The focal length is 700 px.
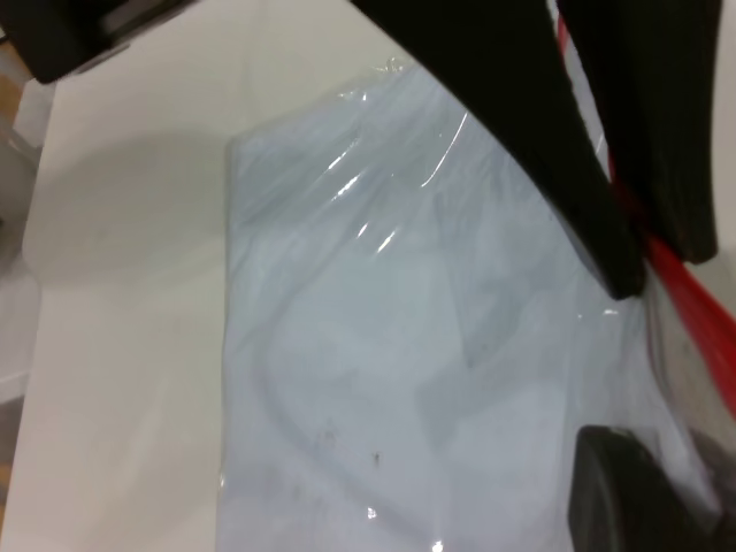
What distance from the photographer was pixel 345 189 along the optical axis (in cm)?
33.9

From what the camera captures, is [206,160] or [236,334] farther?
[206,160]

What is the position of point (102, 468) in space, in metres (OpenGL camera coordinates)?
(-0.113, -0.081, -0.307)

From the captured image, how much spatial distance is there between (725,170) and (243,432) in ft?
0.683

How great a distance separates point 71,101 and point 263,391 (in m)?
0.328

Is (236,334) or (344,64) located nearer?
(236,334)

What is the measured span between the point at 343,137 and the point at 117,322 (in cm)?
14.8

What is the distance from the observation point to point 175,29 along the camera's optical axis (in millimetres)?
501

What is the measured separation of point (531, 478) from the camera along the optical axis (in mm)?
227

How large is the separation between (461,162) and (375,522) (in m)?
0.162

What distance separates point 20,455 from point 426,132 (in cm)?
24.7

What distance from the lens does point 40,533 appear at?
30.3cm

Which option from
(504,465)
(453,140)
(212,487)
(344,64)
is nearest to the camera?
(504,465)

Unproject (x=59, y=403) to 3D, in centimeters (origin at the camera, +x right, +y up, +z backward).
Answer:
(-14.7, -5.9, -34.2)

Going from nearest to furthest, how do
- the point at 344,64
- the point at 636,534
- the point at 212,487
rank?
the point at 636,534 < the point at 212,487 < the point at 344,64

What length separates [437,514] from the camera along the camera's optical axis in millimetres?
235

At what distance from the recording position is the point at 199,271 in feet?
1.150

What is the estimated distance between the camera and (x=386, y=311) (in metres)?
0.290

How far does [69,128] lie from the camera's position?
49.0 centimetres

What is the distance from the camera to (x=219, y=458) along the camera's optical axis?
0.283 metres

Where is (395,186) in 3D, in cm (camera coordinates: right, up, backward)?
(1.6, 4.5, -32.7)

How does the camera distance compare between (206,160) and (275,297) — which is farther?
(206,160)

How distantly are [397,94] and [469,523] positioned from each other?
21.7cm
